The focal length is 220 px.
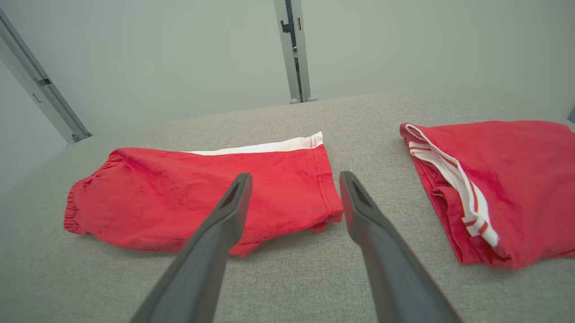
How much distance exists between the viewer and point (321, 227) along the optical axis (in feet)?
0.718

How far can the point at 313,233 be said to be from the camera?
218mm

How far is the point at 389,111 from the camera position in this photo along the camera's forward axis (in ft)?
1.238

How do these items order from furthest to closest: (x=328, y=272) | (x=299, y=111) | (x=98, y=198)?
(x=299, y=111) > (x=98, y=198) > (x=328, y=272)

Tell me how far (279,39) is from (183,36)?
33.6 cm

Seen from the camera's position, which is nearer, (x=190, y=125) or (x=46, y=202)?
(x=46, y=202)

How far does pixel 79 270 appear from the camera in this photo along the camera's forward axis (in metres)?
0.236

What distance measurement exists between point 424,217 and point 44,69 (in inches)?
53.67

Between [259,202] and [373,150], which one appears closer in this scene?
[259,202]

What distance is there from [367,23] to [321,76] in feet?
0.702

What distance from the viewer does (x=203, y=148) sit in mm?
373

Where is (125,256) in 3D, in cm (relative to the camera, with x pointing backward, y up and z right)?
(-23.8, -10.5, -17.6)

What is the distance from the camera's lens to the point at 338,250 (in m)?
0.202

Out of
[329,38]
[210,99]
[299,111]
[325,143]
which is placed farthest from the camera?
[210,99]

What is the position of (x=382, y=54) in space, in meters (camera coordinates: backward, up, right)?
(-0.733, 0.355, 0.324)

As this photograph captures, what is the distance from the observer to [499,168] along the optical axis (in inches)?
8.10

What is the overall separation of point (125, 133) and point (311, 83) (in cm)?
60.6

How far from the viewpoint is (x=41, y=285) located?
9.09 inches

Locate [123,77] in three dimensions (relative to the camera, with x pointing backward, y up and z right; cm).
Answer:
(-85.9, 32.9, -64.0)

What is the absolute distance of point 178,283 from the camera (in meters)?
0.058

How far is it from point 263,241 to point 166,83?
88.3cm

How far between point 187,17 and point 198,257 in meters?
0.883

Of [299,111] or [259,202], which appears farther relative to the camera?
[299,111]
